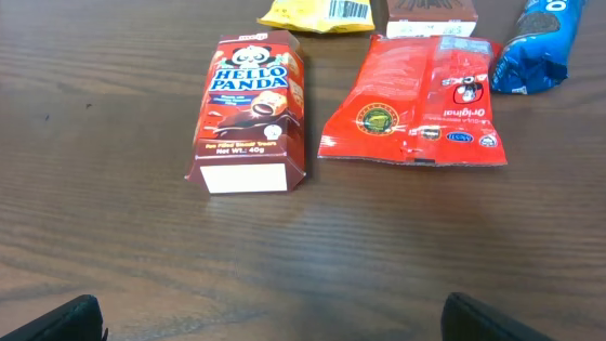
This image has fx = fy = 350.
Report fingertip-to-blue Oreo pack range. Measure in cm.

28.7 cm.

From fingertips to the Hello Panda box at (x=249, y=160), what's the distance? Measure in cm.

13.1 cm.

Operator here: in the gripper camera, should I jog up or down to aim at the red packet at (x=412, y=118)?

Up.

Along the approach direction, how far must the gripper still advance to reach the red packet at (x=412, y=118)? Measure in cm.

15.9 cm.

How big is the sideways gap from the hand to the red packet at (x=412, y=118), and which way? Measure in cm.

9.5 cm to the right.

